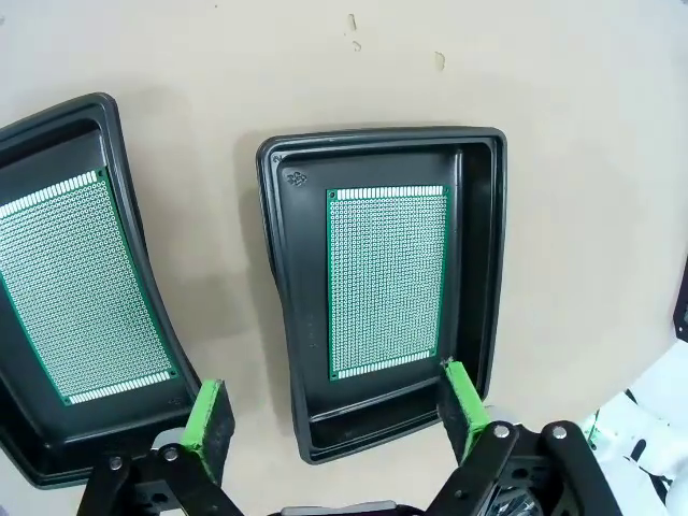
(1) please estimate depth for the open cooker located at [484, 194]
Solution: open cooker not found
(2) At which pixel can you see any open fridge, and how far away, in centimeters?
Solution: no open fridge in this image
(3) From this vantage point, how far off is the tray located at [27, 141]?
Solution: 12.2 cm
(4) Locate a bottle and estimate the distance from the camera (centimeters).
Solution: not in view
